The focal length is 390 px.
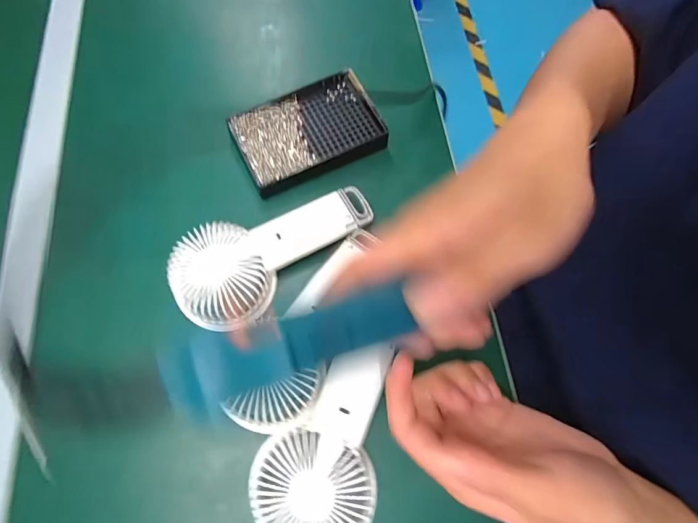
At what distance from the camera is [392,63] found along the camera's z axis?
1.430 feet

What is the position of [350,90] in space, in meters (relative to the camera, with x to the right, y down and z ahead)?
(-0.001, -0.178, 0.409)

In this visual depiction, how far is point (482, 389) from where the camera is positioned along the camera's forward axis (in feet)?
0.821

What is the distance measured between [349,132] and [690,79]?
0.241m

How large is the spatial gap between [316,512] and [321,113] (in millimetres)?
341

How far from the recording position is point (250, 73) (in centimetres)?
43.4

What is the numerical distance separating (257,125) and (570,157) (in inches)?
10.67

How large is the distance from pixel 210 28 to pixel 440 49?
1.236 metres

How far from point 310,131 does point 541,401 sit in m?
0.307

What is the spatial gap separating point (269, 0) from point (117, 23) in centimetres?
17.6

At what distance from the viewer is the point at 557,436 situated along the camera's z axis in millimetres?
253

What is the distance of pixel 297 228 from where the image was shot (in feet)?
1.089

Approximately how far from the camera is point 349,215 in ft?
1.117

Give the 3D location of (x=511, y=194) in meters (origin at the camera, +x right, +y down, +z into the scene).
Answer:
(0.070, -0.030, 0.182)

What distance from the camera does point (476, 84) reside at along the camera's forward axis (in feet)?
5.125

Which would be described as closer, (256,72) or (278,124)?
(278,124)

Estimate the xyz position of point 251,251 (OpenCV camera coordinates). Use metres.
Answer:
(-0.081, -0.008, 0.313)

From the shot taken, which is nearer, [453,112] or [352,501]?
[352,501]

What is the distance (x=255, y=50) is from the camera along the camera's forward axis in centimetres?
44.0

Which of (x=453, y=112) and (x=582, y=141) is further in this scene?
(x=453, y=112)

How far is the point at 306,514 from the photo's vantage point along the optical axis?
0.827 ft

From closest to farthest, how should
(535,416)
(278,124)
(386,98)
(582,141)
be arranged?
(582,141)
(535,416)
(278,124)
(386,98)

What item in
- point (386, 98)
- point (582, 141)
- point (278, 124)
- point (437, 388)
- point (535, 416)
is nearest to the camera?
point (582, 141)
